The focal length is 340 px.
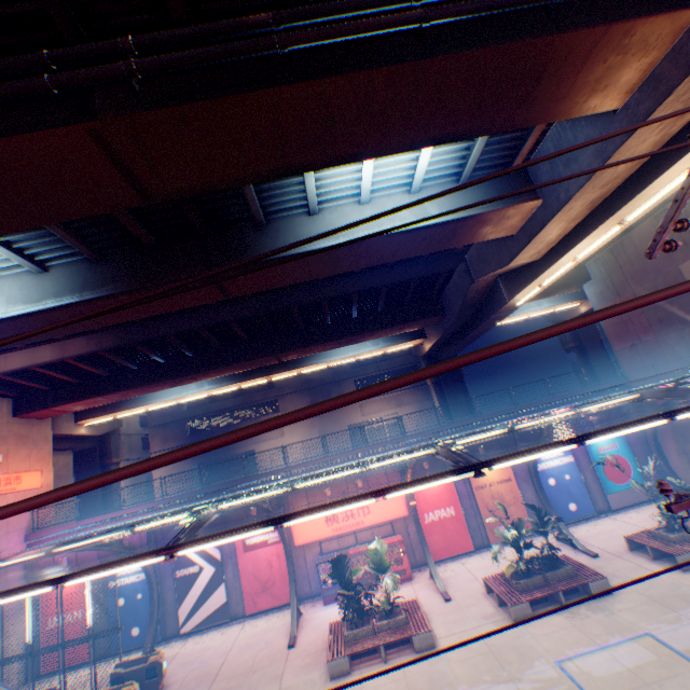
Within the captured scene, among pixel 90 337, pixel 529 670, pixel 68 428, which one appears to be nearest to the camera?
pixel 529 670

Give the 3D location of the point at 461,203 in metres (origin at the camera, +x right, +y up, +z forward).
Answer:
(3.97, 4.81, 11.70)

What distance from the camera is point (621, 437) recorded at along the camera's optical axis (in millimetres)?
21125

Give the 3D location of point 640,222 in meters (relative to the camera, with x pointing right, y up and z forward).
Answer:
(17.52, 7.24, 20.42)

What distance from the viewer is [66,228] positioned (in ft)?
31.7

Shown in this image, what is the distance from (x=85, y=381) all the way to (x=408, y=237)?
21296 millimetres

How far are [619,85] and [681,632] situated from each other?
49.8 feet

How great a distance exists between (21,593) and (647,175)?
18.1 meters

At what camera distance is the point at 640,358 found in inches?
825

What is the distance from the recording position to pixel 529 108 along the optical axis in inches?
307

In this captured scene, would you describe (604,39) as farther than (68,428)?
No

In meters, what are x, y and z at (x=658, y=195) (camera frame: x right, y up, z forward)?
(9.17, 4.37, 10.10)

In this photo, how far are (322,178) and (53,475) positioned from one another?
25736 millimetres

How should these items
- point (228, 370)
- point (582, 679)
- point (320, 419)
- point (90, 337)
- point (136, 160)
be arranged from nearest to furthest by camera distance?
point (136, 160) → point (582, 679) → point (90, 337) → point (228, 370) → point (320, 419)

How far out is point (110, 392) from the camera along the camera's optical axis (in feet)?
69.3

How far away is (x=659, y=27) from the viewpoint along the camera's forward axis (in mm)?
6688

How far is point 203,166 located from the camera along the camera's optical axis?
7.14 m

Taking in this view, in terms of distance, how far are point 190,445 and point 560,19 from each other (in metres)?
9.45

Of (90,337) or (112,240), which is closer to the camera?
(112,240)

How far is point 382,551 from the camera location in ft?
48.0

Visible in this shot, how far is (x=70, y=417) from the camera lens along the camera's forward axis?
25.6 meters

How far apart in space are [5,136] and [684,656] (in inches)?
768

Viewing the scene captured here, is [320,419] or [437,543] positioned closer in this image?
[437,543]
